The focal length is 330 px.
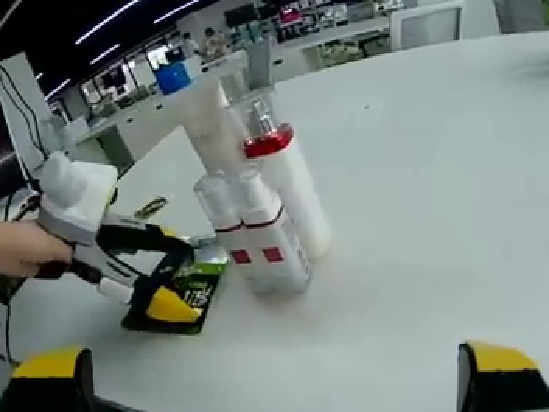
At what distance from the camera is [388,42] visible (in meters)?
3.491

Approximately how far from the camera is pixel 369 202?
35.5cm

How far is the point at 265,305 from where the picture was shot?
0.284m

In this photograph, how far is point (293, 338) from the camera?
24.3cm

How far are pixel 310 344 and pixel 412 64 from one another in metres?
0.845

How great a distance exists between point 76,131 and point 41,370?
417.3 centimetres

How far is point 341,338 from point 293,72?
237.3cm

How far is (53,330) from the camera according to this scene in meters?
0.363

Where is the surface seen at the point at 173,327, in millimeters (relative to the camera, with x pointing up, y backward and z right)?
(-120, -298, -100)

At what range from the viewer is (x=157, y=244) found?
36.6cm

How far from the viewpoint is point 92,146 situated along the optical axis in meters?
3.507

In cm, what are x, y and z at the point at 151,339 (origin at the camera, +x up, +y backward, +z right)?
(-13.5, -29.4, -12.4)

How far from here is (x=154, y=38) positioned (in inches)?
196.94

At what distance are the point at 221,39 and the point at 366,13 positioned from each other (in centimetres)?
261.3

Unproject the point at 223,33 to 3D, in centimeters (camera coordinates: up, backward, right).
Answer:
(298.1, -504.5, -88.5)

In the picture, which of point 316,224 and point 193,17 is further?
point 193,17

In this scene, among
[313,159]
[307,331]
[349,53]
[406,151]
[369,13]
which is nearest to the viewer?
[307,331]

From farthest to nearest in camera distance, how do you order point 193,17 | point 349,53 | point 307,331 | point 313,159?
point 193,17 → point 349,53 → point 313,159 → point 307,331

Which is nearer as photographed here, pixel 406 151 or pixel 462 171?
pixel 462 171

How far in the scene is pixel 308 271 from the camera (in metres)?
0.287

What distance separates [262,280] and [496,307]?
0.196 metres

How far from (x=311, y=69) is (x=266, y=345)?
2563 mm

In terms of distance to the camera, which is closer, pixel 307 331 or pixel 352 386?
pixel 352 386
